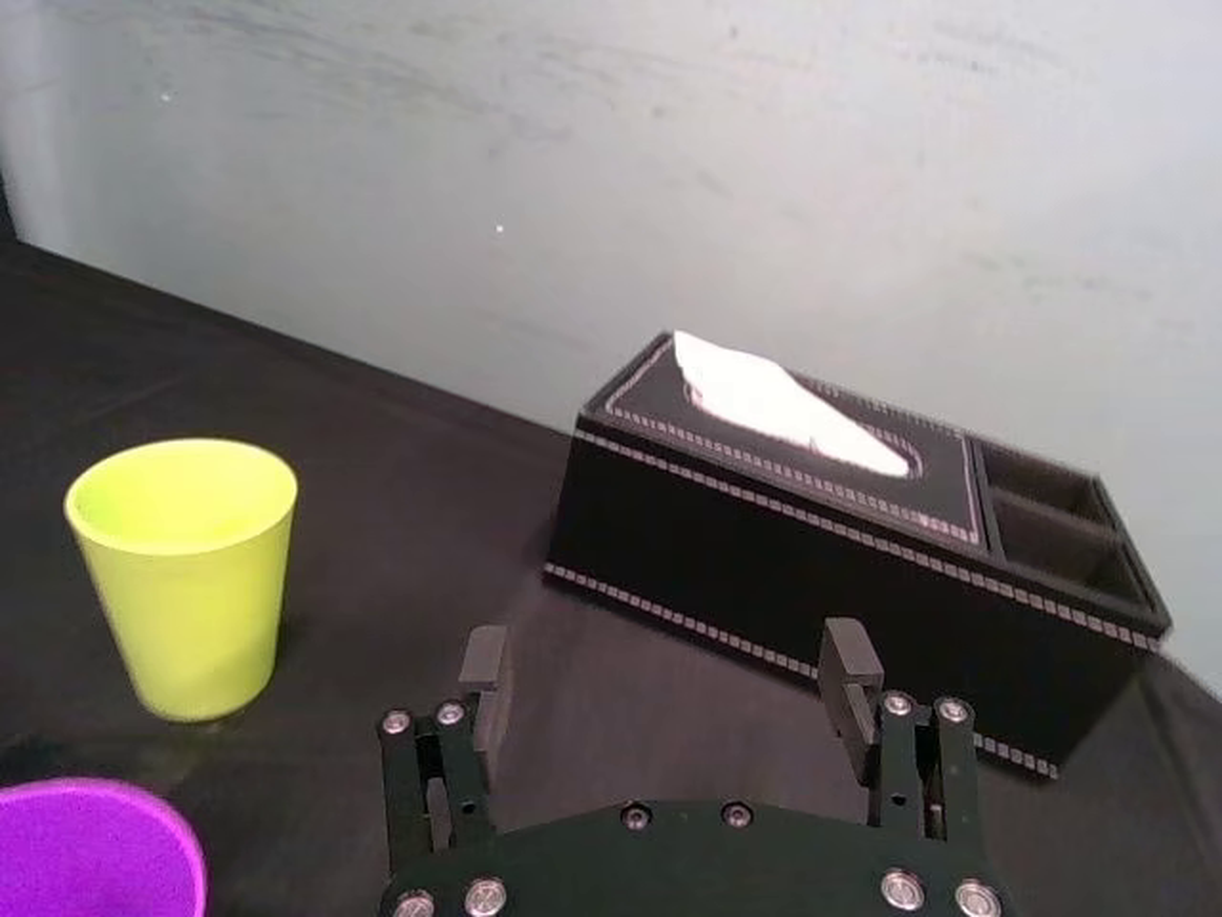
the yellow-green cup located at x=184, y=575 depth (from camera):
21.8 centimeters
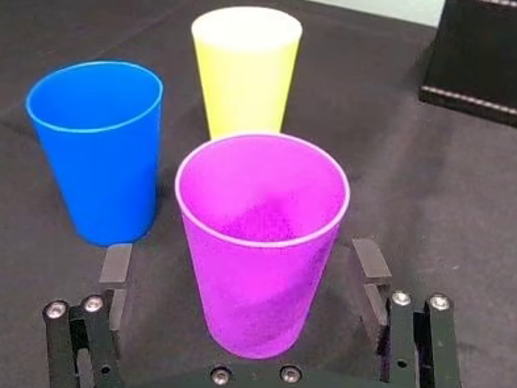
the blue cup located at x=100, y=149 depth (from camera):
22.3 centimeters
